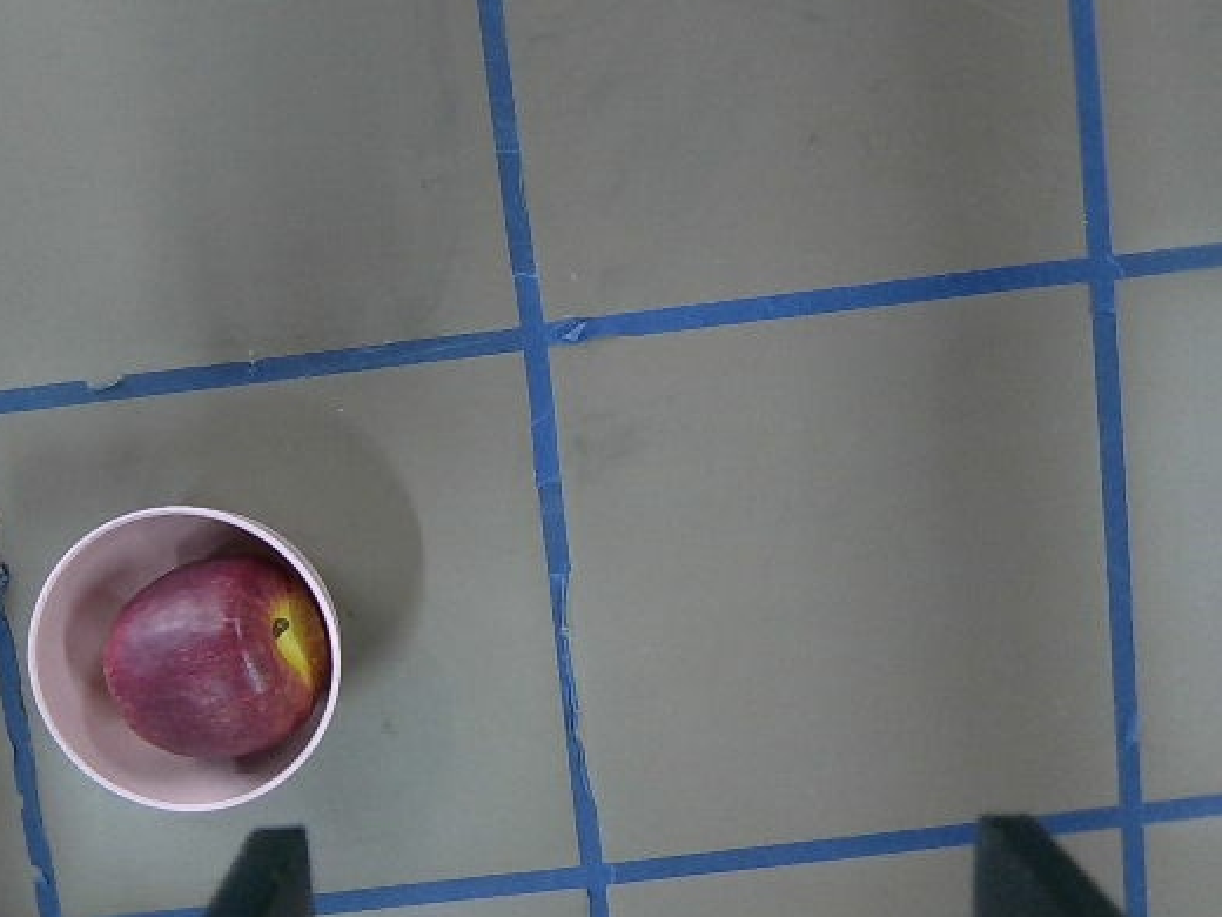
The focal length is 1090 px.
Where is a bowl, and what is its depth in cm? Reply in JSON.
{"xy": [123, 556], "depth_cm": 44.4}
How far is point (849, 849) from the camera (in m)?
0.481
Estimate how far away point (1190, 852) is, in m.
0.480
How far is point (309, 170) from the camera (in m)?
0.449
